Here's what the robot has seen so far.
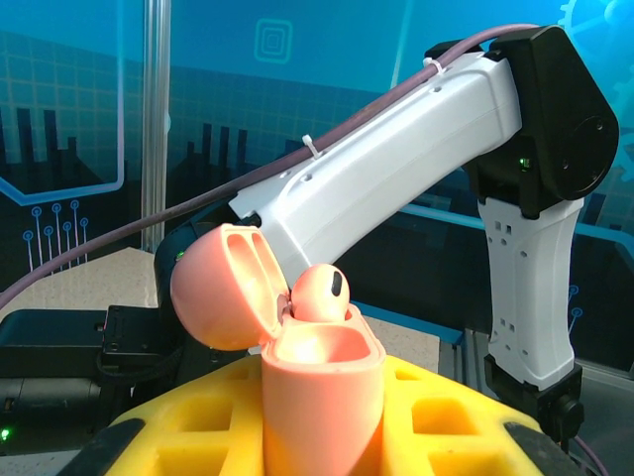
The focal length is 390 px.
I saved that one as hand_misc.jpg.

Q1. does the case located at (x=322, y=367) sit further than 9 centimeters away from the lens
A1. No.

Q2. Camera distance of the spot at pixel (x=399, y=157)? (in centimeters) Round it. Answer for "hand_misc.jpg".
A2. Looks like 22 centimeters.

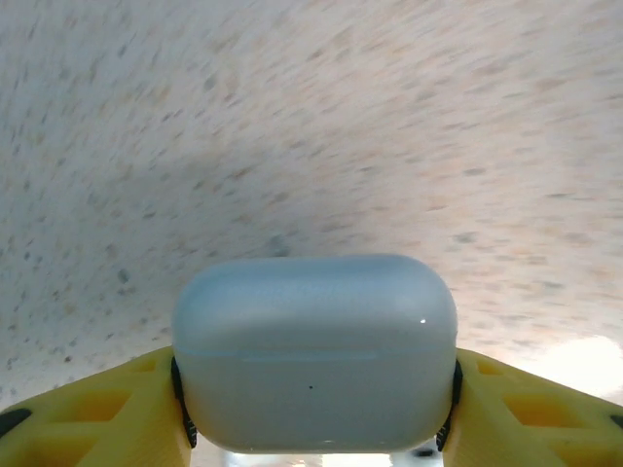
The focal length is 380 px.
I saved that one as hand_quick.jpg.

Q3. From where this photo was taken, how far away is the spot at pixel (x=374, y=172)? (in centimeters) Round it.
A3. The camera is 15 centimeters from the spot at pixel (x=374, y=172).

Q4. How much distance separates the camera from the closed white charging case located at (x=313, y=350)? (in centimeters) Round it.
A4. Maybe 7 centimeters.

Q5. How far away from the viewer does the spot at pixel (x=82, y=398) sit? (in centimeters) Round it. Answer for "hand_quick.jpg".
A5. Looks like 7 centimeters.

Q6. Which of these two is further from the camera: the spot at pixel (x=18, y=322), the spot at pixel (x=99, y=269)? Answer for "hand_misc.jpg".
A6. The farther one is the spot at pixel (x=99, y=269).

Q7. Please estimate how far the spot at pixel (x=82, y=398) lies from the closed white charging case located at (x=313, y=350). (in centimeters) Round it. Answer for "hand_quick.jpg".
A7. I get 4 centimeters.

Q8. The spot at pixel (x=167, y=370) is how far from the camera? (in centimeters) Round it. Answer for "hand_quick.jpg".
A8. Approximately 8 centimeters.

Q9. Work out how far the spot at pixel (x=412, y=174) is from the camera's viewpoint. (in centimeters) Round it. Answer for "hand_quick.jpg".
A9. Approximately 15 centimeters.

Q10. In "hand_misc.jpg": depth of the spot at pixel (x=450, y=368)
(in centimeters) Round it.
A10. Approximately 64 centimeters.

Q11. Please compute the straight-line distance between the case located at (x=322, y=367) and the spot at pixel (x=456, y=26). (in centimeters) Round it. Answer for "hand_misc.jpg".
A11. It's about 72 centimeters.

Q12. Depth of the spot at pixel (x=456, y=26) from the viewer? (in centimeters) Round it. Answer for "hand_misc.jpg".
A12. The spot at pixel (x=456, y=26) sits about 63 centimeters away.

